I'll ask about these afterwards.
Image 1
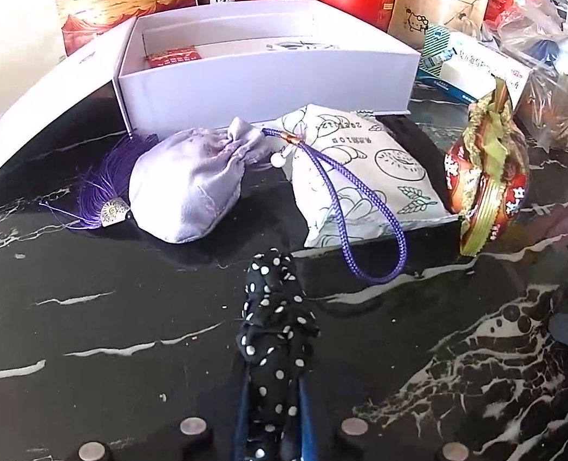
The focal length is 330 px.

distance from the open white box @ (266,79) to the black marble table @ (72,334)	193 mm
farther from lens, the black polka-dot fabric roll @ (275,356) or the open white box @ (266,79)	the open white box
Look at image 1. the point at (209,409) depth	81 mm
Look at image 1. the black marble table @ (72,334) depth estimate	128 mm
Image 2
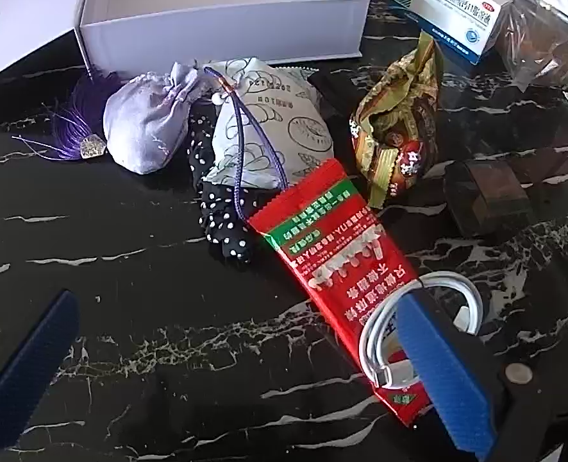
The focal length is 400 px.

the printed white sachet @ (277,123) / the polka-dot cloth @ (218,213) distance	58 mm
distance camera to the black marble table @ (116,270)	204 mm
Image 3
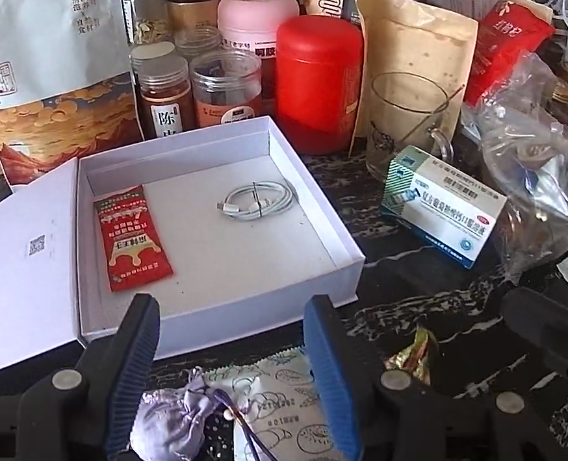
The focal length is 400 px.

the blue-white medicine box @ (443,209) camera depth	363 mm
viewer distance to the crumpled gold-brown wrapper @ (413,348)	239 mm
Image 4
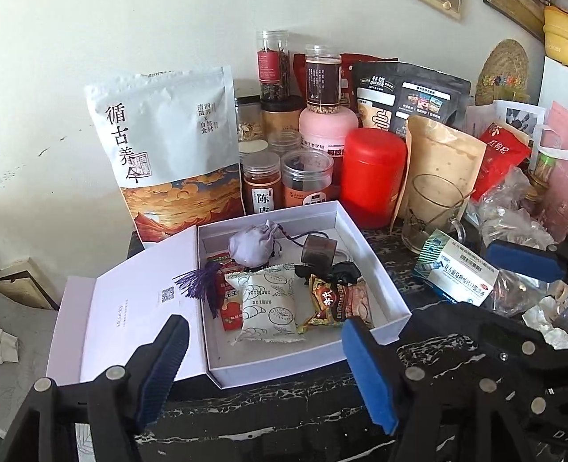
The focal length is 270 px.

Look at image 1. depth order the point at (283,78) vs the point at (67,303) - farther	the point at (283,78)
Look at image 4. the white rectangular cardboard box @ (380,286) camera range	330 mm
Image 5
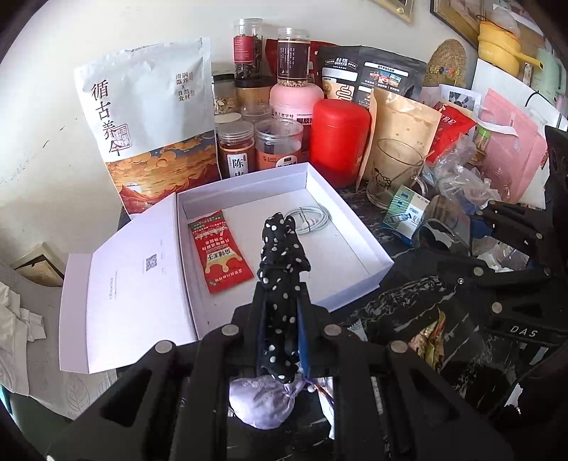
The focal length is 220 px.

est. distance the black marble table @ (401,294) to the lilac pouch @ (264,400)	223 mm
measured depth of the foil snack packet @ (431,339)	155 mm
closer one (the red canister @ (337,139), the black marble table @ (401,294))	the black marble table
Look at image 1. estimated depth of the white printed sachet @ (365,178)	143 mm
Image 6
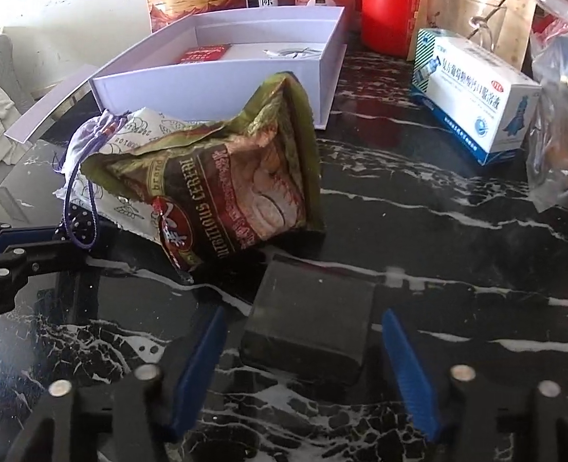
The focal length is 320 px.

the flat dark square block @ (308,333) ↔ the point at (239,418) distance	55 mm
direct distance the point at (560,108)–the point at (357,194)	159 mm
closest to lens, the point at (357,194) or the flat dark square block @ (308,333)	the flat dark square block @ (308,333)
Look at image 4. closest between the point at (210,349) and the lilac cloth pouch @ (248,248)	the point at (210,349)
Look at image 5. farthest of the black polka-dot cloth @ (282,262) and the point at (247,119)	the point at (247,119)
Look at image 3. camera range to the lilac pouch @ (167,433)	229 mm
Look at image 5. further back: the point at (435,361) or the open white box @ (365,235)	the open white box @ (365,235)
